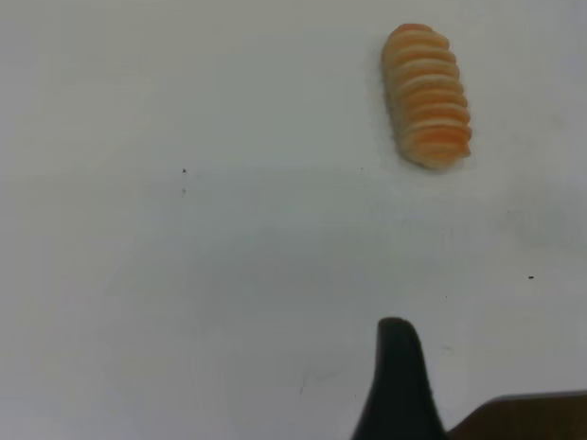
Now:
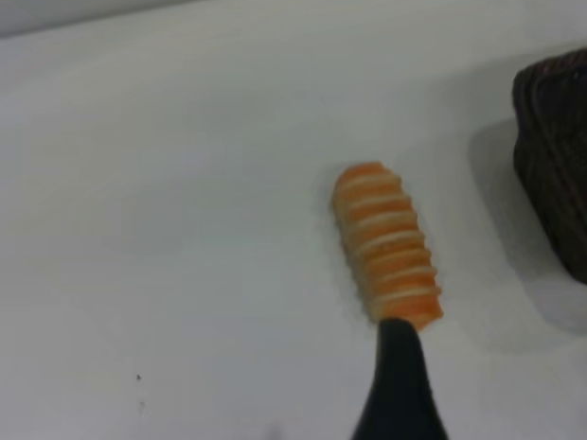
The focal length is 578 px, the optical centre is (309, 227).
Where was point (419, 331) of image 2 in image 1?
[445, 171]
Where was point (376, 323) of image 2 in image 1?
[405, 155]
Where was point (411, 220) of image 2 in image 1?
[453, 71]
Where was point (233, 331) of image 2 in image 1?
[272, 149]
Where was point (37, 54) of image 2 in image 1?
out of view
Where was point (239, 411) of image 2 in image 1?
[266, 211]
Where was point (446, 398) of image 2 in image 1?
[461, 230]
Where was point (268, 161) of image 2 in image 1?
[327, 22]
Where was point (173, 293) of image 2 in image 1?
[224, 112]
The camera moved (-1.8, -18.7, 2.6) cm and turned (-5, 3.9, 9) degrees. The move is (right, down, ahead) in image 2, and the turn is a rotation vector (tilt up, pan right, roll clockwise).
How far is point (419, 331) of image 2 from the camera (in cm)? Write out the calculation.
Match in image 1: (445, 171)
Lens distortion: small
With the camera's turn undone = (445, 171) rotated by (5, -3.9, -9) degrees = (391, 103)
Shift in y = 103 - 331 = -228 px
Pixels from centre = 103 - 227 = -124 px
Depth = (focal length * move down - pixels from centre * move ahead) / shift = (578 * (-18.7) - (-124) * 2.6) / (-228) = (-10808.6 - (-322.4)) / (-228) = -10486.2 / (-228) = 46.0 cm
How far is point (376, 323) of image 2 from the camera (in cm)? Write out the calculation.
Match in image 1: (405, 155)
Lens distortion: small
With the camera's turn undone = (405, 155) rotated by (5, -3.9, -9) degrees = (350, 93)
Shift in y = 93 - 323 = -230 px
Pixels from centre = 93 - 227 = -134 px
Depth = (focal length * move down - pixels from centre * move ahead) / shift = (578 * (-18.7) - (-134) * 2.6) / (-230) = (-10808.6 - (-348.4)) / (-230) = -10460.2 / (-230) = 45.5 cm
